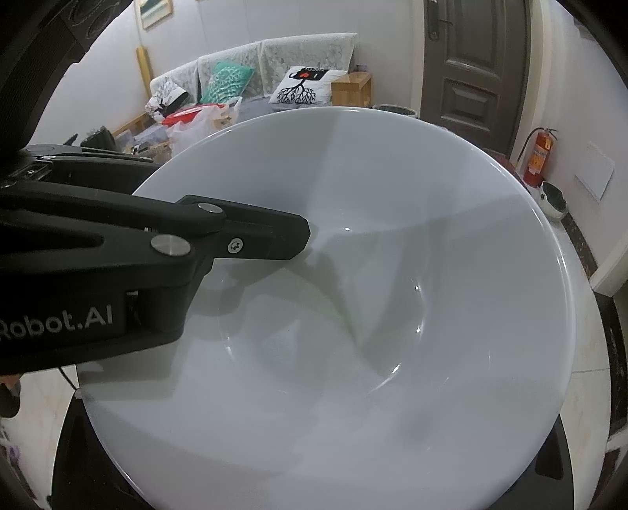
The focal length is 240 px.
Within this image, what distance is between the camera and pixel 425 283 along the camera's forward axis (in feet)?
0.28

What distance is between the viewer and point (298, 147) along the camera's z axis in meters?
0.08

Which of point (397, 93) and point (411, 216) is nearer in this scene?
point (411, 216)

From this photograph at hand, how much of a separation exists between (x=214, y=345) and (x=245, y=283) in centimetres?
2.9

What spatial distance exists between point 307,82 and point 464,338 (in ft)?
4.96

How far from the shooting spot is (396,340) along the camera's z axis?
85 millimetres

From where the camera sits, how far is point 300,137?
3.17 inches

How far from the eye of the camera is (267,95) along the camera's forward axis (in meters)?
1.37

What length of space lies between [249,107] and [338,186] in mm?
1551

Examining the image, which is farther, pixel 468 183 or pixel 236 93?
pixel 236 93

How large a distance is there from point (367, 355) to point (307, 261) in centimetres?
4.5

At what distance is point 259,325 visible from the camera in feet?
0.30

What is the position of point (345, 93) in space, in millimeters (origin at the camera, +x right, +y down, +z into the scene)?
(135, -726, 813)

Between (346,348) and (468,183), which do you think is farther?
(346,348)

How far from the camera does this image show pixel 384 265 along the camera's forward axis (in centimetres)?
9.5

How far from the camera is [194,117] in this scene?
42.6cm

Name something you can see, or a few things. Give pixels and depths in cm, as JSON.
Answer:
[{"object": "white bowl", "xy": [353, 314], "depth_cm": 9.4}]

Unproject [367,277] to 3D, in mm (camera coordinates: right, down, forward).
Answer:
(22, 4, 96)
